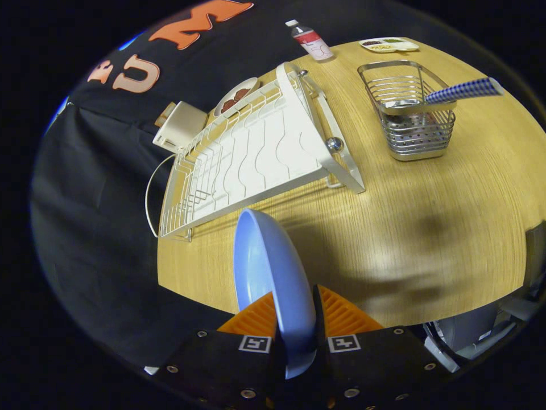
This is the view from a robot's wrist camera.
Q: How much more depth does pixel [211, 163] have than pixel [414, 279]? I need it in centimeters. Just the number.
A: 30.7
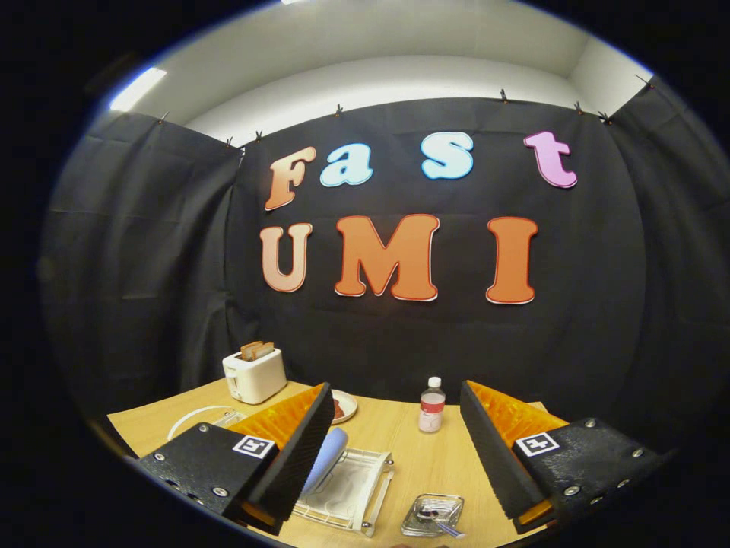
Q: How much more depth does pixel [384, 331] have than the wooden bench located at [435, 464]? I need it in centimeters. Just the number.
A: 42.8
